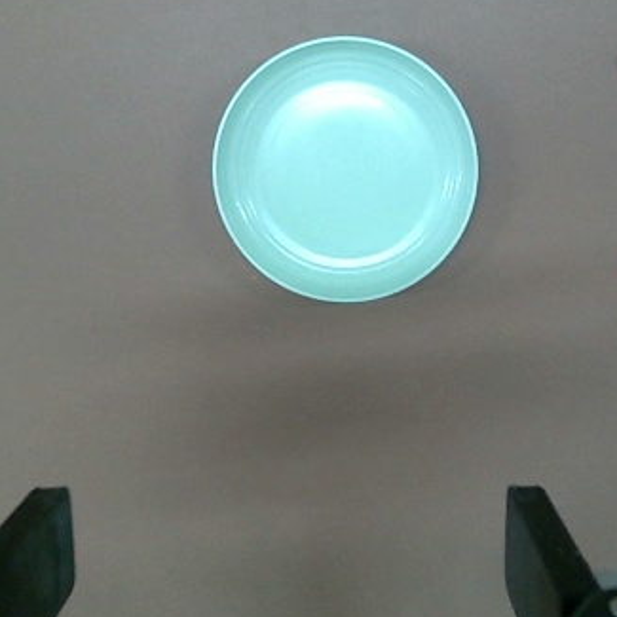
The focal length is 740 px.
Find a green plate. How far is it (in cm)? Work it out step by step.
Location: (346, 168)
Opposite edges: (213, 168), (477, 168)
Span in the image = 477 - 213 = 264 px
Real span: about 19.6 cm
Depth = focal length * real span / span in the image = 740 * 19.6 / 264 = 54.9 cm
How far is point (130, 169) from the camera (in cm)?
57.5
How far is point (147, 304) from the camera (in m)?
0.590
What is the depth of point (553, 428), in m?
0.597
